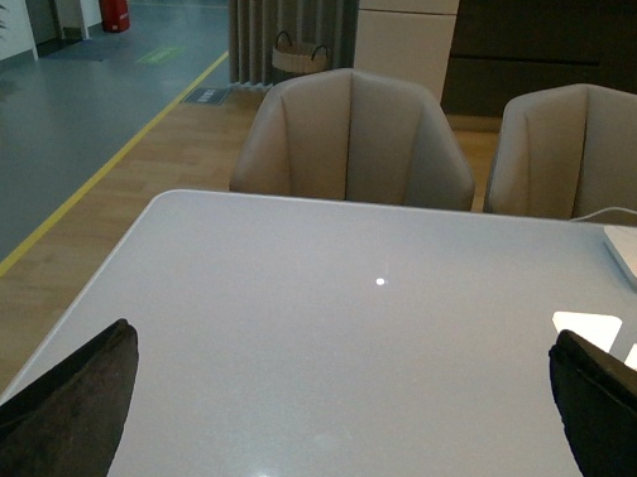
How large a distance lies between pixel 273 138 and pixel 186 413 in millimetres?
556

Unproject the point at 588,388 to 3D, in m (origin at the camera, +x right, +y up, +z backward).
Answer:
(0.046, -0.025, -0.087)

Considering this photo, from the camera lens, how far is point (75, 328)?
56.6 cm

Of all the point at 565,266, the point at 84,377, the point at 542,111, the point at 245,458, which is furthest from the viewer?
the point at 542,111

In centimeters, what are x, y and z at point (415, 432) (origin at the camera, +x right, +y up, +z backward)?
(9.1, -18.2, -47.8)

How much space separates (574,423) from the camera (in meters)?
0.090

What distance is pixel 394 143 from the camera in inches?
36.43

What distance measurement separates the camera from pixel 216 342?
0.565 m

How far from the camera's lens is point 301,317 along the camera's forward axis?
0.613 meters

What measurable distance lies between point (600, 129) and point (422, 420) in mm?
692

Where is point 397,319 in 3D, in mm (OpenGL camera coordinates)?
(95, -99, -619)

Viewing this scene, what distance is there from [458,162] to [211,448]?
2.107 ft

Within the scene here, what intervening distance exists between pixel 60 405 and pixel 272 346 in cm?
50.4

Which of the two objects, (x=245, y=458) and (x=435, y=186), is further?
(x=435, y=186)

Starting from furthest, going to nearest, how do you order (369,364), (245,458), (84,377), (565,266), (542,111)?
(542,111) > (565,266) > (369,364) > (245,458) > (84,377)

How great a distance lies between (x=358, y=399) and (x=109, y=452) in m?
0.446

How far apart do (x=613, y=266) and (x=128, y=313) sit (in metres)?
0.683

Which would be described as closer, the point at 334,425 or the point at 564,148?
the point at 334,425

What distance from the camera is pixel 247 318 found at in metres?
0.604

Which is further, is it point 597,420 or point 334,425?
point 334,425

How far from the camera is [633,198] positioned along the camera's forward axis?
91.4 cm

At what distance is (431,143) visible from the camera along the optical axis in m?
0.906

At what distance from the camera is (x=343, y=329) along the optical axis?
0.597 m
